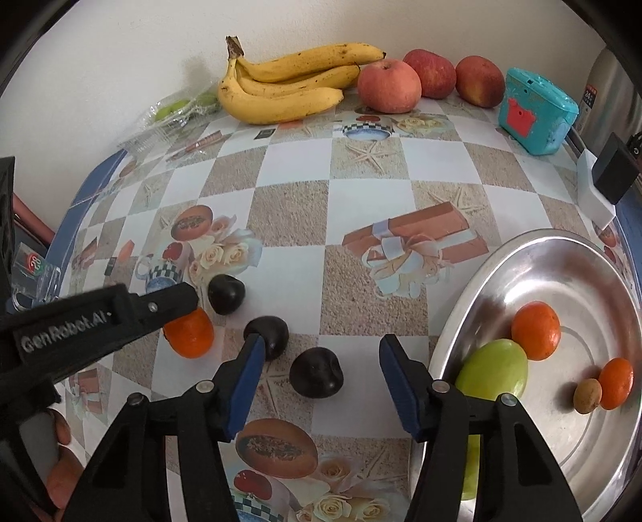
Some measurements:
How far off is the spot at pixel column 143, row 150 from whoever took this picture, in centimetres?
Approx. 33.6 cm
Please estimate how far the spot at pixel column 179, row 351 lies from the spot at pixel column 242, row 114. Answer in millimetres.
Approx. 269 mm
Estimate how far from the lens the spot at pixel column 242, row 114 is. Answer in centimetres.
Approx. 24.3 cm
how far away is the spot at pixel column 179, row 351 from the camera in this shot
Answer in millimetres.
Approx. 131 mm
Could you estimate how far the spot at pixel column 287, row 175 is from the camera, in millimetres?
Approx. 203 mm
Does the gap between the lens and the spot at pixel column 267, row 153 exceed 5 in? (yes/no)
Yes
